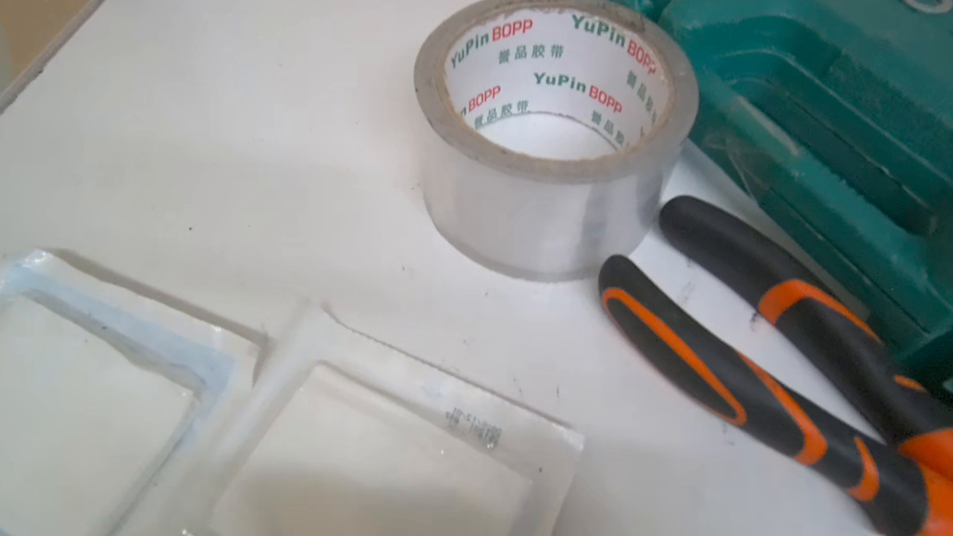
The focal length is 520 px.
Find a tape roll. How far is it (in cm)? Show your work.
Pixel: (540, 200)
Edges: (432, 144), (691, 124)
Span in the image = √((691 − 432)² + (144 − 124)²) = 260 px
Actual span ≈ 8.1 cm
Depth = focal length × actual span / span in the image = 520 × 8.1 / 260 = 16.2 cm
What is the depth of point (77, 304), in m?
0.173
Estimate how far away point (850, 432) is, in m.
0.142
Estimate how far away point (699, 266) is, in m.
0.189
